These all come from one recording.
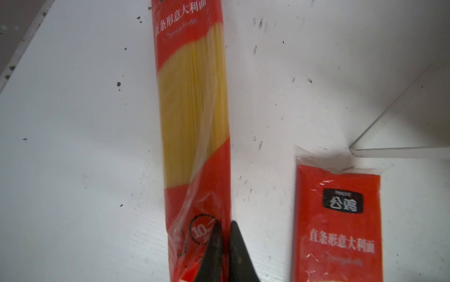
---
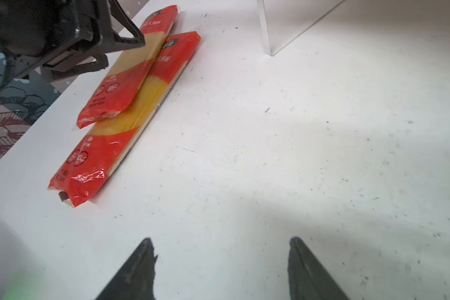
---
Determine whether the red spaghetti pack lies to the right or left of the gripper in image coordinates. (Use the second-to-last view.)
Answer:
right
